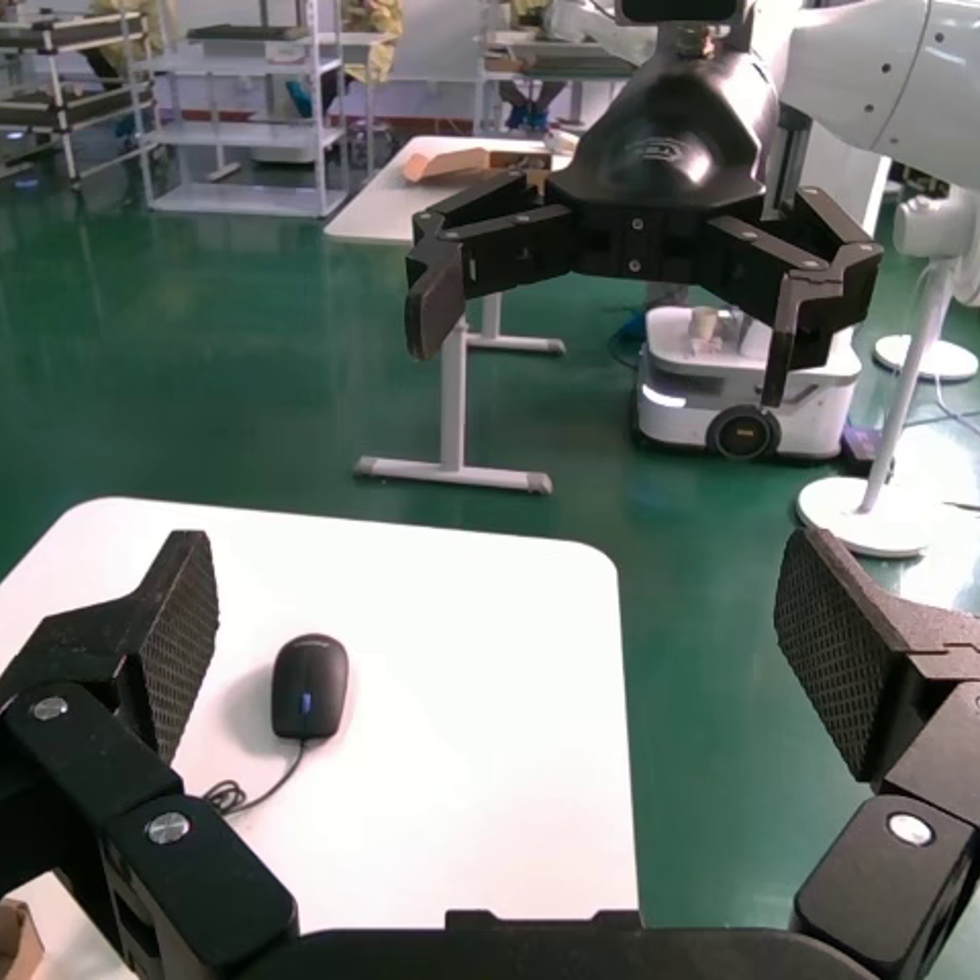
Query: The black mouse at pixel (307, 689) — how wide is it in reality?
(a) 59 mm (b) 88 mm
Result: a
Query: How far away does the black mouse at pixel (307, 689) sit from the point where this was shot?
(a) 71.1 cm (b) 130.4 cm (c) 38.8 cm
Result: a
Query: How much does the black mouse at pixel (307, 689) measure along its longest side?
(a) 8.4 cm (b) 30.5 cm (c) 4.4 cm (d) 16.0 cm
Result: a
